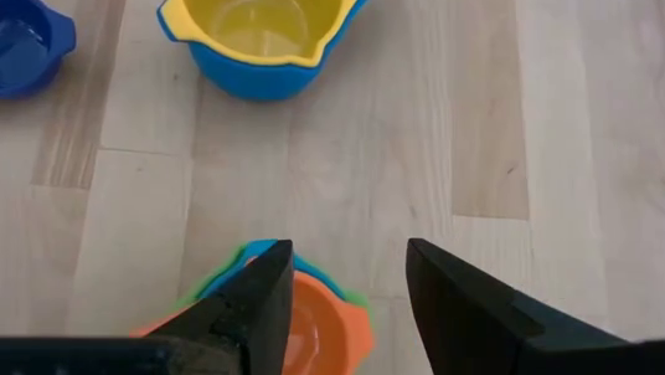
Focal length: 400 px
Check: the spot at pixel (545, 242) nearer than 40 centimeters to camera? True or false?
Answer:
True
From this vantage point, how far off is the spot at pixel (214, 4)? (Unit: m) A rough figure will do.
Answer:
0.20 meters or so.
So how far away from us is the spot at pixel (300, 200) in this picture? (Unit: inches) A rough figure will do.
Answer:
It's 8 inches away.
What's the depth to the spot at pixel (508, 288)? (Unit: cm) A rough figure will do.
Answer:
The depth is 8 centimeters.
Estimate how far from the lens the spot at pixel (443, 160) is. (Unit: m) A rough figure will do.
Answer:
I'd estimate 0.23 meters.
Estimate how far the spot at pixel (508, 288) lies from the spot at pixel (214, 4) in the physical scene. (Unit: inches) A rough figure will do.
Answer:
Estimated: 8 inches.
